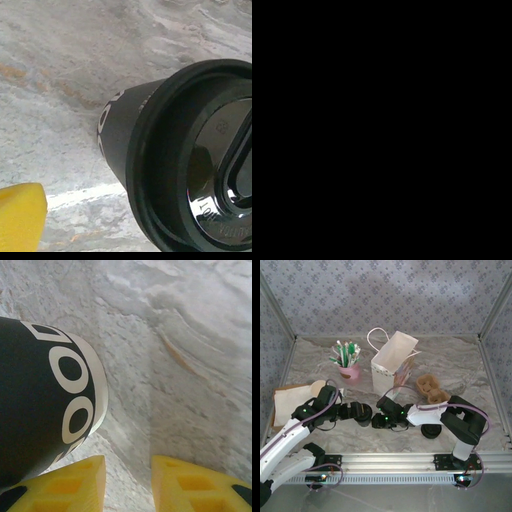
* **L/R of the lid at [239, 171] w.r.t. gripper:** right
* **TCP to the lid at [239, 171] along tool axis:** 0.030 metres
